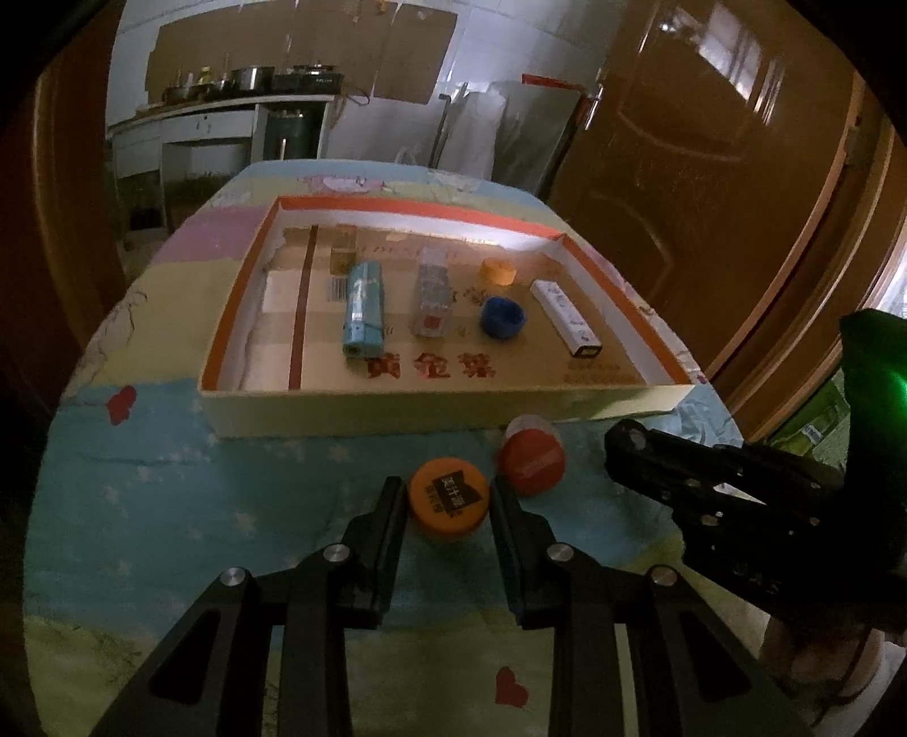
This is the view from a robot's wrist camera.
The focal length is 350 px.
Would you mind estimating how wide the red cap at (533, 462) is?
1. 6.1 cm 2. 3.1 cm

2. 3.1 cm

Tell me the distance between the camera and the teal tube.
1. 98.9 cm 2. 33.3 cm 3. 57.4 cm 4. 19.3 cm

4. 19.3 cm

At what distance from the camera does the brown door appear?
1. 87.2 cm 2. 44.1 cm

2. 44.1 cm

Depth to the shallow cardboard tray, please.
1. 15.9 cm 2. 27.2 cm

1. 15.9 cm

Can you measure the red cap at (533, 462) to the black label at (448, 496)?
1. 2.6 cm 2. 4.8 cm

2. 4.8 cm

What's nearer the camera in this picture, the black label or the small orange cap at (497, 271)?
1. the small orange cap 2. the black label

2. the black label

